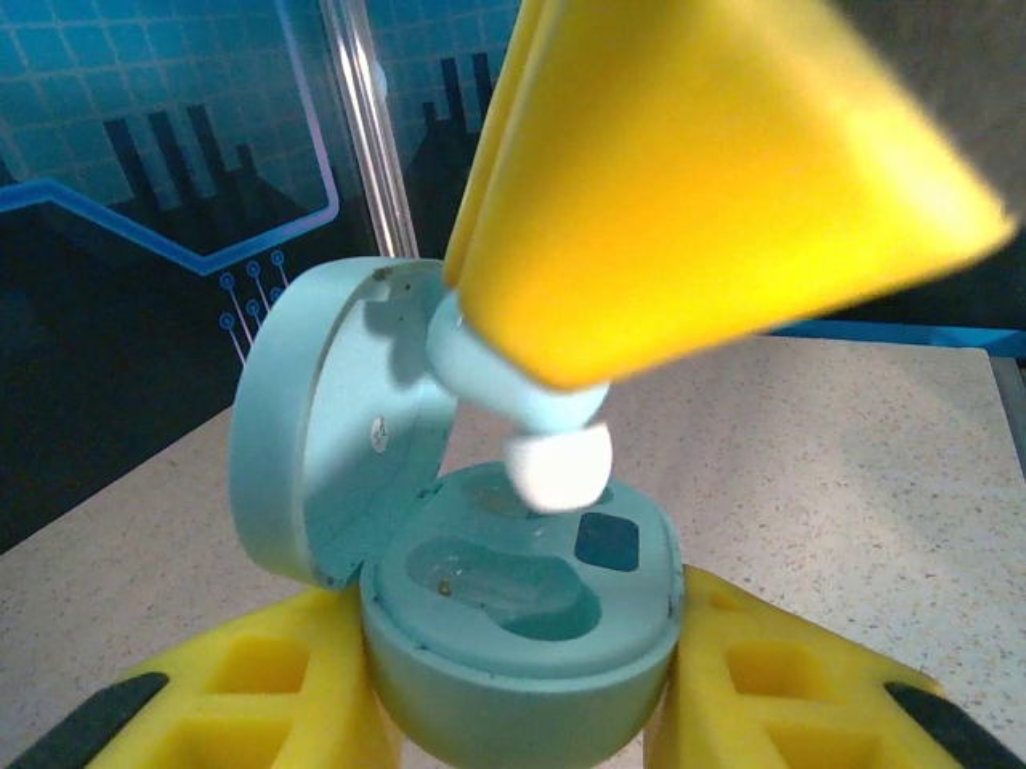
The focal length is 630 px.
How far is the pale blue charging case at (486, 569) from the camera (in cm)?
6.6
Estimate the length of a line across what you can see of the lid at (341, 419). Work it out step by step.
Real span ≈ 3.7 cm
Edges: (301, 580), (382, 259)
Span in pixels = √((382 − 301)² + (580 − 259)²) = 331 px
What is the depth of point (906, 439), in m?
0.46
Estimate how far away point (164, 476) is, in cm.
57.2
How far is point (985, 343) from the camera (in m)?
0.59
